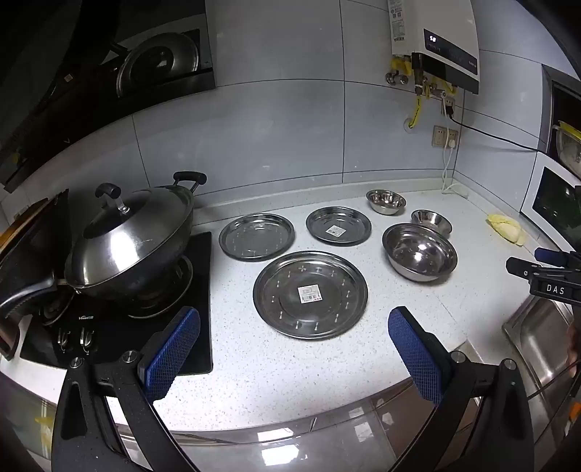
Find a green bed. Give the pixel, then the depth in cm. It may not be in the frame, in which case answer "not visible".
not visible
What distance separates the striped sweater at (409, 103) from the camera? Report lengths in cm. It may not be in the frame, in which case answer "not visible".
not visible
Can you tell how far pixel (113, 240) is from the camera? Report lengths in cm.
26.5 cm.
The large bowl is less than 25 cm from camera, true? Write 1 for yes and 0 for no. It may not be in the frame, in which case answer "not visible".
0
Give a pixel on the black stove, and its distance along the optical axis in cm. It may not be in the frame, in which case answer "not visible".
(109, 327), 33.6 cm
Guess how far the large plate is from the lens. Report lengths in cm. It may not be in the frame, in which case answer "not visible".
41.5 cm.
